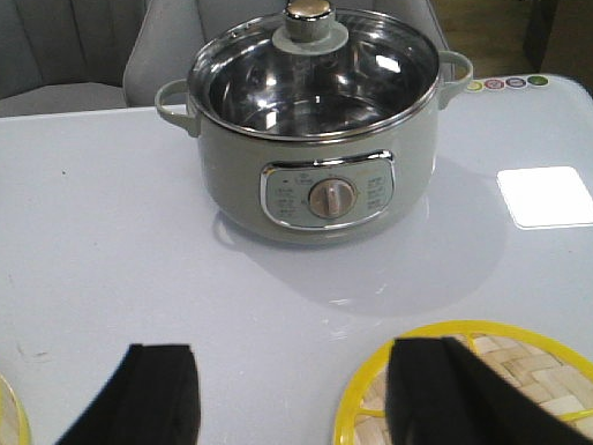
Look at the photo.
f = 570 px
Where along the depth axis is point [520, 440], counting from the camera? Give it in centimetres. It's roughly 7.5 cm from the lens.
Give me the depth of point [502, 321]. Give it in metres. 0.497 m, roughly.
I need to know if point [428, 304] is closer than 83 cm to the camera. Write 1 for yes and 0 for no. 1
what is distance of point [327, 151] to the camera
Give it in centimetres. Estimated at 47.0 cm.
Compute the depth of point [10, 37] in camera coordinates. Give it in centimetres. Close to 132.9 cm.
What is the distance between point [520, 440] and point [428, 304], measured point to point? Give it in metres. They're about 0.450 m apart.
